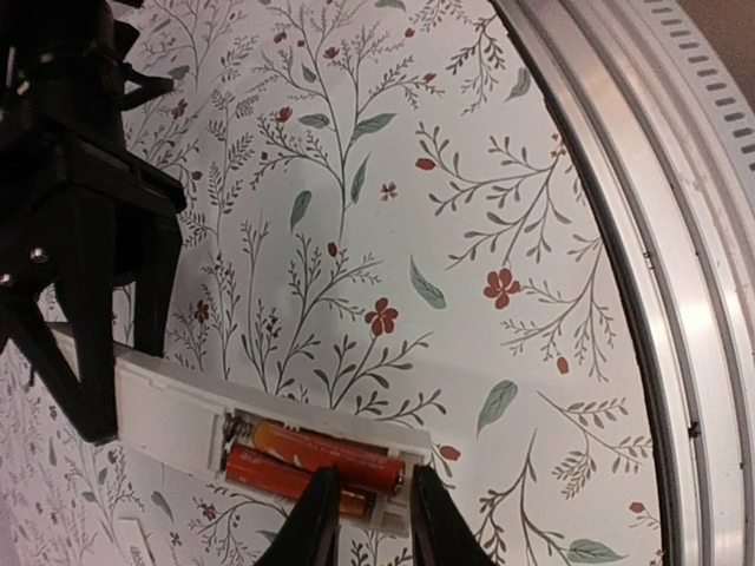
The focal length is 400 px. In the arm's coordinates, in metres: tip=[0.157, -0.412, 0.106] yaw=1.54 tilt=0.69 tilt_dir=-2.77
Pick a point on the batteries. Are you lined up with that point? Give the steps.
Batteries: at (313, 454)
Going straight down, the gripper lands at: (380, 480)
Gap right in the image ≈ -0.018 m
Gap up in the image ≈ 0.005 m
Image right, in the arm's axes = (cos(yaw), sin(yaw)) = (cos(1.54), sin(1.54)) = (0.031, 1.000)
Image up, in the arm's axes = (-sin(yaw), cos(yaw)) = (-1.000, 0.031)
Move = gap right × image right + gap up × image up = -0.018 × (0.031, 1.000) + 0.005 × (-1.000, 0.031) = (-0.006, -0.018) m
Goal = tip + move = (0.157, -0.412) + (-0.006, -0.018) = (0.151, -0.430) m
Length of the move = √((-0.006)² + (-0.018)²) = 0.019 m
Lined up (within 0.02 m)? 0.019 < 0.02, so yes
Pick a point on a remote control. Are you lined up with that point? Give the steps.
Remote control: at (177, 413)
Going straight down, the gripper lands at: (380, 480)
Gap right in the image ≈ -0.059 m
Gap up in the image ≈ 0.014 m
Image right, in the arm's axes = (cos(yaw), sin(yaw)) = (cos(1.54), sin(1.54)) = (0.031, 1.000)
Image up, in the arm's axes = (-sin(yaw), cos(yaw)) = (-1.000, 0.031)
Move = gap right × image right + gap up × image up = -0.059 × (0.031, 1.000) + 0.014 × (-1.000, 0.031) = (-0.016, -0.059) m
Goal = tip + move = (0.157, -0.412) + (-0.016, -0.059) = (0.141, -0.471) m
Length of the move = √((-0.016)² + (-0.059)²) = 0.061 m
Lined up (within 0.02 m)? 0.061 ≥ 0.02, so no
